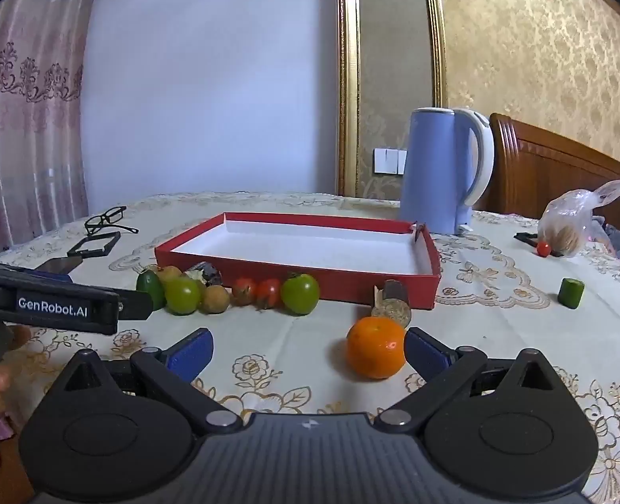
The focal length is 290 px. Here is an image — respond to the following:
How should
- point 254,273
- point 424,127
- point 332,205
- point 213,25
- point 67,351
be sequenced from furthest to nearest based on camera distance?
1. point 213,25
2. point 332,205
3. point 424,127
4. point 254,273
5. point 67,351

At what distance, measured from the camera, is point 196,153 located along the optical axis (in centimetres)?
109.2

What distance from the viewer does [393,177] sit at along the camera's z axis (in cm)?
103.5

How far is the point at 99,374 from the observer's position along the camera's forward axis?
0.208 feet

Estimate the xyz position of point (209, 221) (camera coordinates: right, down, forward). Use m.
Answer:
(-0.147, -0.045, 0.418)

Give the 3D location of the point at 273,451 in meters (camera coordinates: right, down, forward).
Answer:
(-0.007, 0.037, 0.046)

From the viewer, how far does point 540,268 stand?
36.3 centimetres

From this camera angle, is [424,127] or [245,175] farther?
[245,175]

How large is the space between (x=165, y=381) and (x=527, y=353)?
0.11 meters

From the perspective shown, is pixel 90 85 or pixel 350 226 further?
pixel 90 85

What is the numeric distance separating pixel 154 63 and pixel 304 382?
1.35 m

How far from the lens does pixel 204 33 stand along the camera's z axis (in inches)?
36.02

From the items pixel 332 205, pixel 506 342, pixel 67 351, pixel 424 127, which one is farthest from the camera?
pixel 332 205

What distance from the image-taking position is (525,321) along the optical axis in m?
0.24

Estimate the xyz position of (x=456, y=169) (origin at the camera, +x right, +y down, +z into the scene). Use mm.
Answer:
(259, -147, 466)

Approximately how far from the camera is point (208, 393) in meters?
0.16

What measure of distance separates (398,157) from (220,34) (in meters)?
0.87

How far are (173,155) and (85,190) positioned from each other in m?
0.55

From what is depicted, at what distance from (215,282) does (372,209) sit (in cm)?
45.1

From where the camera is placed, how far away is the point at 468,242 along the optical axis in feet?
1.51

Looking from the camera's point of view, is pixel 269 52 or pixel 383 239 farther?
pixel 269 52

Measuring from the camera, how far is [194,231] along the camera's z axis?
0.39 metres

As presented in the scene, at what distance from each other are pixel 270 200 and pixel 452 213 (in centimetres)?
39.3
